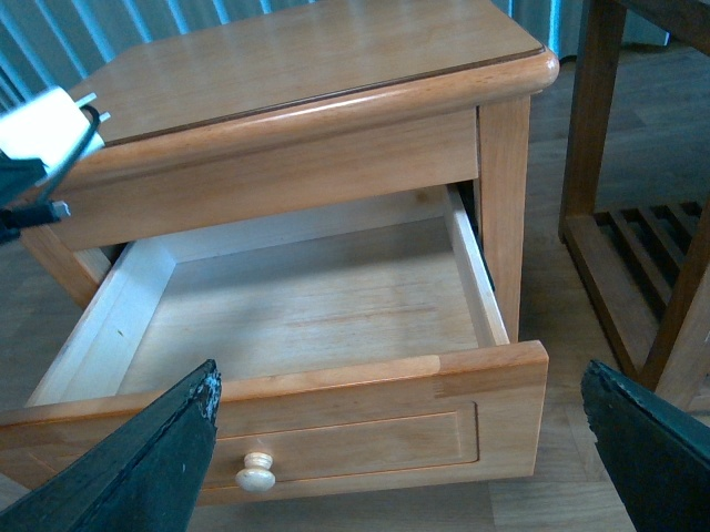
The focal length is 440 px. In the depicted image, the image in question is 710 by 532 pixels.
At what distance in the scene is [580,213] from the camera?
81.4 centimetres

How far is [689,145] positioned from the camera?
1.016 m

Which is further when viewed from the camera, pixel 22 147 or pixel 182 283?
pixel 182 283

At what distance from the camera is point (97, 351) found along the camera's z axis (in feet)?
1.270

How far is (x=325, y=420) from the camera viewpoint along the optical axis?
0.845ft

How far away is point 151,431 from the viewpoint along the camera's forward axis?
2.92 inches

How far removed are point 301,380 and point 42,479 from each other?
22.1 centimetres

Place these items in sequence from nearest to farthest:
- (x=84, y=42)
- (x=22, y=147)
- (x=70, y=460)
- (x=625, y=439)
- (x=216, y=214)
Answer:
1. (x=625, y=439)
2. (x=22, y=147)
3. (x=70, y=460)
4. (x=216, y=214)
5. (x=84, y=42)

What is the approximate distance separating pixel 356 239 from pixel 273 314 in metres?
0.128

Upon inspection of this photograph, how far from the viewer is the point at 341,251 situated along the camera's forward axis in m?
0.489

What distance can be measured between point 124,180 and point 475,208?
0.952 feet

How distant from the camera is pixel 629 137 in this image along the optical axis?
109.4 cm

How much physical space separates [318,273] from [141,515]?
15.82 inches

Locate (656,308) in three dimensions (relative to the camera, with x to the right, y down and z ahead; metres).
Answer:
(0.445, 0.056, 0.649)

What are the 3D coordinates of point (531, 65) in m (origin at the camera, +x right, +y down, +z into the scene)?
(0.116, -0.135, 0.289)

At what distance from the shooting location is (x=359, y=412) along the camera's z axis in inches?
9.93

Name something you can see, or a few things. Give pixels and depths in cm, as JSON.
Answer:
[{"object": "slatted wooden rack", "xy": [643, 245], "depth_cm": 74.8}, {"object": "open drawer", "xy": [472, 272], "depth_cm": 33.2}]

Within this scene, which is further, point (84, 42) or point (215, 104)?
point (84, 42)
